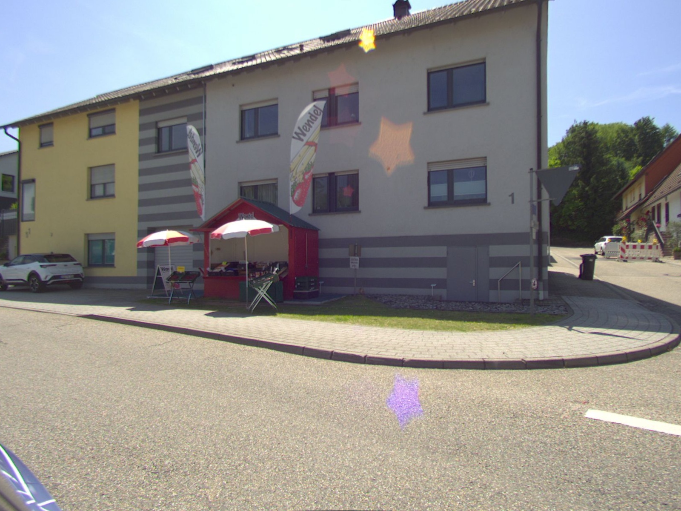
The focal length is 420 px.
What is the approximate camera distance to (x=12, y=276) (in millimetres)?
17500

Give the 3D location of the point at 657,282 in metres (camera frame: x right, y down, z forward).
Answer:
(11.47, 0.94, 15.11)

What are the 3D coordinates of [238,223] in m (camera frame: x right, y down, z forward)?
(-3.08, -0.95, 13.00)

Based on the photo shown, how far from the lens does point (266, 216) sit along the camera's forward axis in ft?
41.2

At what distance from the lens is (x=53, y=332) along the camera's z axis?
8.85 m

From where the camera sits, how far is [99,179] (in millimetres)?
18929

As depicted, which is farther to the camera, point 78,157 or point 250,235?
point 78,157

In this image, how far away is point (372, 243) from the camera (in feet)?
43.0

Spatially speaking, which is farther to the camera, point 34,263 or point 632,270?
point 632,270

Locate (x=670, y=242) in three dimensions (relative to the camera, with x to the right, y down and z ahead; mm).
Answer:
(21226, -800, 26897)

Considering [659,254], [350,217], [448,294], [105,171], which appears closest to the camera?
[448,294]

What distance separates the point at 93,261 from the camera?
62.8 feet

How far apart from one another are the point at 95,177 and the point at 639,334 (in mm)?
20456

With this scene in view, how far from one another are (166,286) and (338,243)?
5.68 m

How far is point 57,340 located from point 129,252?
34.5 feet

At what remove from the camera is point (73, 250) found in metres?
19.4

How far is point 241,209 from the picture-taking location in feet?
42.5

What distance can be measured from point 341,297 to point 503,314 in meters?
4.84

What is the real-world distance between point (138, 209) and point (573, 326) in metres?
16.3

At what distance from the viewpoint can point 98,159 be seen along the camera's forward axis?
18.8 m

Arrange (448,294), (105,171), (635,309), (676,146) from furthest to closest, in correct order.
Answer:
(676,146) → (105,171) → (448,294) → (635,309)

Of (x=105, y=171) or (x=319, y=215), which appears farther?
(x=105, y=171)

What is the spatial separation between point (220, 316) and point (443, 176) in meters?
9.31
